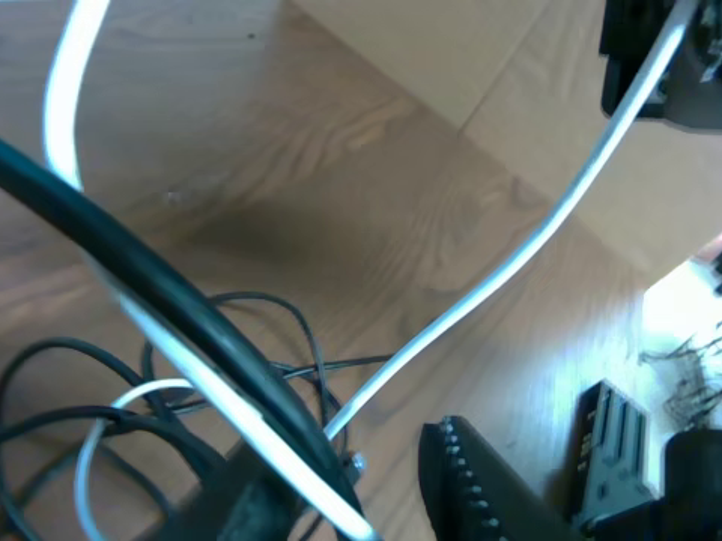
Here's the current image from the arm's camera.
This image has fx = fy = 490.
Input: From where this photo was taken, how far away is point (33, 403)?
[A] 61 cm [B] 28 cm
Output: [B] 28 cm
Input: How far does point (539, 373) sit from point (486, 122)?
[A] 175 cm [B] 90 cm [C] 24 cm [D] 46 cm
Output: [D] 46 cm
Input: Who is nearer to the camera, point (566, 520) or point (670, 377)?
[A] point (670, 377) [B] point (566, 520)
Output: [B] point (566, 520)
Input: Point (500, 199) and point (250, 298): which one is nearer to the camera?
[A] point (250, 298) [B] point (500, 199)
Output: [A] point (250, 298)
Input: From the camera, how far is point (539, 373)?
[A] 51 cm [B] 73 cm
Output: [A] 51 cm
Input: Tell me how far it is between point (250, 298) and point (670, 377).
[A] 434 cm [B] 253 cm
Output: [B] 253 cm
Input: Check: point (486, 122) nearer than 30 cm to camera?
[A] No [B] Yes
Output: [A] No
